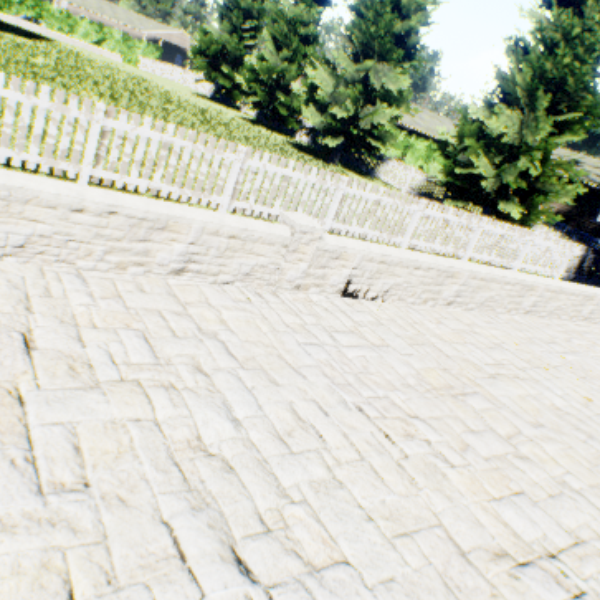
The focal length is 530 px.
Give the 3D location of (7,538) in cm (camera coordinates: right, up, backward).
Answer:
(-140, -113, -258)

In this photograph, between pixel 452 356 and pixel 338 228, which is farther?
pixel 338 228

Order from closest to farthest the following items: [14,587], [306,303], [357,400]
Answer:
1. [14,587]
2. [357,400]
3. [306,303]

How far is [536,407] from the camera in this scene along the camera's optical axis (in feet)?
21.1

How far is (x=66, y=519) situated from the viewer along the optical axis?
2784 mm

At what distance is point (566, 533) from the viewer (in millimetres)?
4238

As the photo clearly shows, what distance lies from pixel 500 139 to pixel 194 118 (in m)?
12.7

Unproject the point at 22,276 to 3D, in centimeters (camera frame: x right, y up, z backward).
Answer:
(-256, 22, -493)

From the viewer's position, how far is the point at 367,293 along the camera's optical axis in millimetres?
7885

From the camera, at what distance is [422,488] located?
4.11 metres

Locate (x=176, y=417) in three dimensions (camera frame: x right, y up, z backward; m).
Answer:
(-0.89, -0.84, -3.85)

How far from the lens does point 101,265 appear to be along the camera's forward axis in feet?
18.3

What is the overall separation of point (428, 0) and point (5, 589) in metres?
26.6

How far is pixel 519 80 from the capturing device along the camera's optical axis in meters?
17.0

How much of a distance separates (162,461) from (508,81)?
17.5m

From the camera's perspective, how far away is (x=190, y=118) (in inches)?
894

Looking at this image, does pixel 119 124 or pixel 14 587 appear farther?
pixel 119 124

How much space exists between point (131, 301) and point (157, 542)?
2.86 m

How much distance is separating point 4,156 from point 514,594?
8.10 meters

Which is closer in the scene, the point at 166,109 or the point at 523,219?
the point at 523,219

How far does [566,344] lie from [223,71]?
32.4 meters

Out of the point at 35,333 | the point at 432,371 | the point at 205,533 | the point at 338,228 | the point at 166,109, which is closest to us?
the point at 205,533

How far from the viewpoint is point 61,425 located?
3.38 metres
